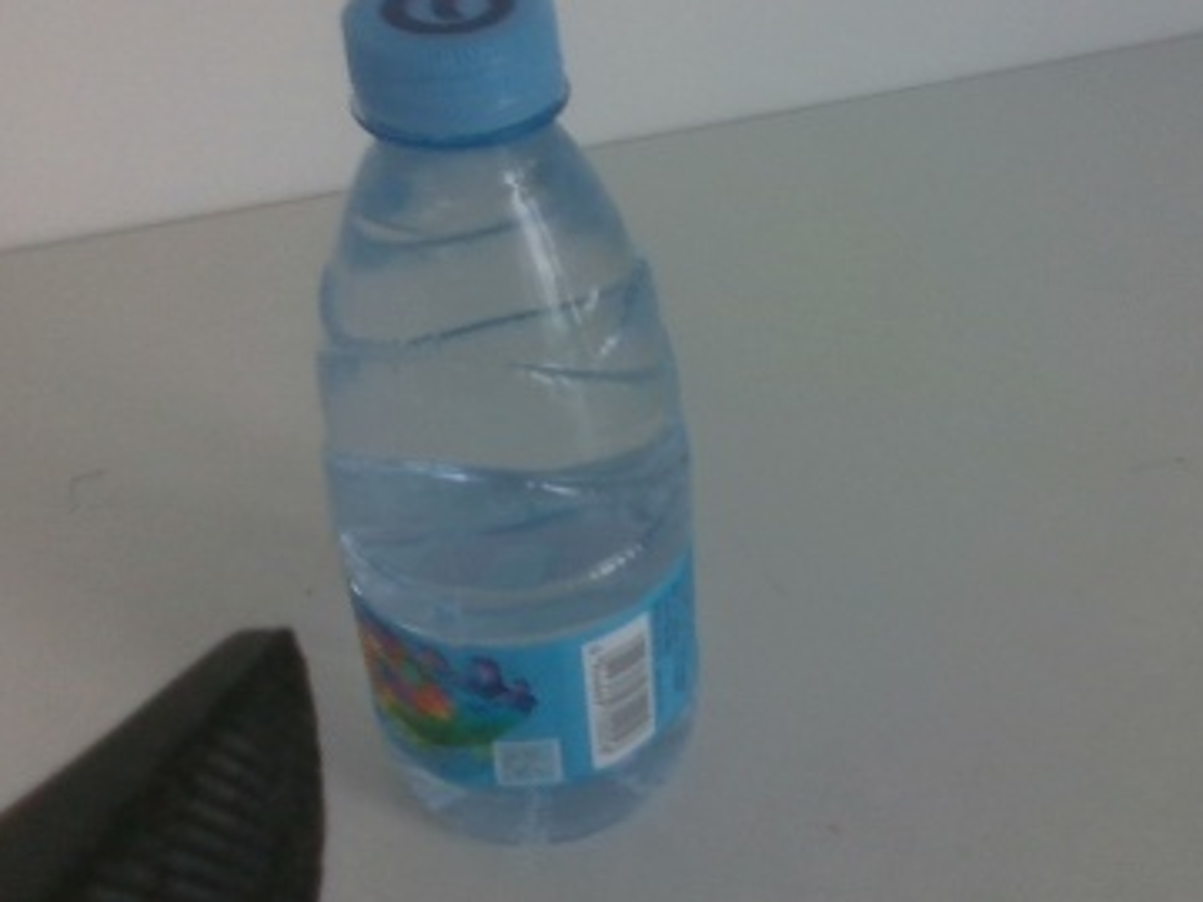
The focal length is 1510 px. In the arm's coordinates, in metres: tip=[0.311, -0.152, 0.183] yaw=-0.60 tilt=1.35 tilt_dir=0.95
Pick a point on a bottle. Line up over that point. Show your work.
Bottle: at (506, 429)
Going straight down, the gripper lands: below the image
Error right in the image ≈ -0.039 m
Error up in the image ≈ 0.117 m
Image right, in the arm's axes = (cos(yaw), sin(yaw)) = (cos(-0.60), sin(-0.60)) = (0.825, -0.565)
Image up, in the arm's axes = (-sin(yaw), cos(yaw)) = (0.565, 0.825)
Move = error right × image right + error up × image up = -0.039 × (0.825, -0.565) + 0.117 × (0.565, 0.825) = (0.034, 0.119) m
Target = tip + move = (0.311, -0.152) + (0.034, 0.119) = (0.345, -0.033) m
Length of the move = √(0.034² + 0.119²) = 0.124 m
Lined up already (within 0.02 m)? 0.124 ≥ 0.02, so no
